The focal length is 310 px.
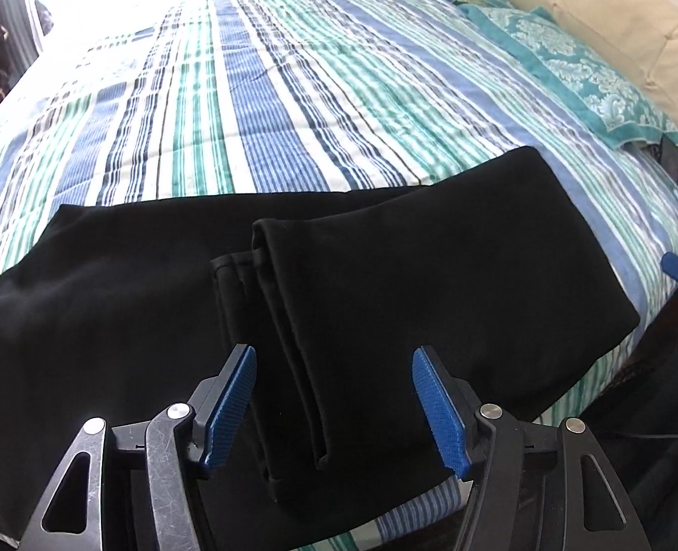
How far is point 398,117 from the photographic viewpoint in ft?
0.988

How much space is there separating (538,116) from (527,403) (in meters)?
0.464

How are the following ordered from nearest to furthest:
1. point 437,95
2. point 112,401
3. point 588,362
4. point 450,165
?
1. point 112,401
2. point 588,362
3. point 450,165
4. point 437,95

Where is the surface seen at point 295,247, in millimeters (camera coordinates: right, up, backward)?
(-22, 14, -154)

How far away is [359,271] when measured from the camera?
0.521 feet

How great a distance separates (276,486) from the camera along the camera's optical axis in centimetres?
11.5

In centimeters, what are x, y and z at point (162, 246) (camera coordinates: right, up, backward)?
(-11.0, 1.8, -16.9)

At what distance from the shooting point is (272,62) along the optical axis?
344 millimetres

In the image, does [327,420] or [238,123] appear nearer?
[327,420]

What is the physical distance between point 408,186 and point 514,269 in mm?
97

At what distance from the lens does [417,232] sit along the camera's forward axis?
0.571 feet

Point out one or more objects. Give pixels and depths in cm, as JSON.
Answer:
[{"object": "black pants", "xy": [386, 265], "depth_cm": 16.3}]

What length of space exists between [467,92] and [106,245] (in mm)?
484

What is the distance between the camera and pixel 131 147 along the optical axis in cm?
23.7

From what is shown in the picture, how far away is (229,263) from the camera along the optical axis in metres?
0.157

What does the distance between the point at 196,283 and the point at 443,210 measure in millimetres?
154

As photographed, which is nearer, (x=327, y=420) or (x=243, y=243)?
(x=327, y=420)

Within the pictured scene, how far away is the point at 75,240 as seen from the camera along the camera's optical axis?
15.7cm
